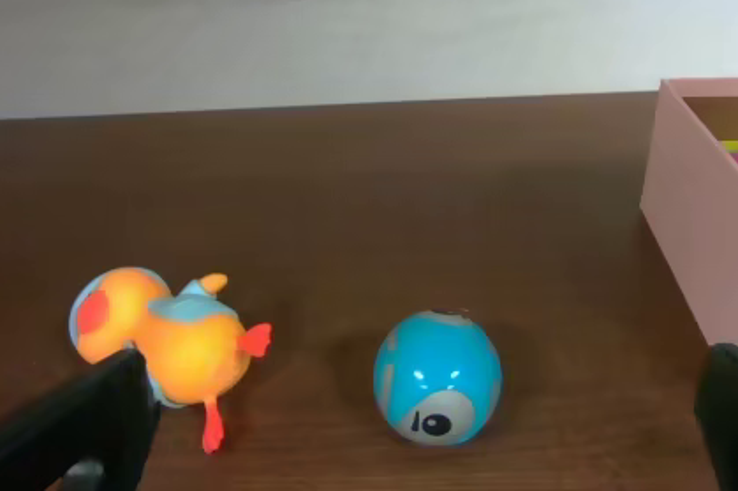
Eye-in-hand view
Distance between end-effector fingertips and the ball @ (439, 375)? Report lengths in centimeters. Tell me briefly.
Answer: Distance from the fingertips to the ball @ (439, 375): 15.5 centimeters.
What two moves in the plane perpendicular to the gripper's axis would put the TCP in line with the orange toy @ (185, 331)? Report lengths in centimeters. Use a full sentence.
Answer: The sideways and vertical offset from the gripper's axis to the orange toy @ (185, 331) is 11.8 centimeters left and 11.5 centimeters down.
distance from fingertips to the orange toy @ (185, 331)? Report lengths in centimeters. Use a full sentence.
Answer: Distance from the claw tips to the orange toy @ (185, 331) is estimated at 21.7 centimeters.
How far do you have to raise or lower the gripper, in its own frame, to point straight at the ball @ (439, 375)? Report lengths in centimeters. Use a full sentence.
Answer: In the end effector's frame, the vertical correction needed to align with the ball @ (439, 375) is 11.0 centimeters down.
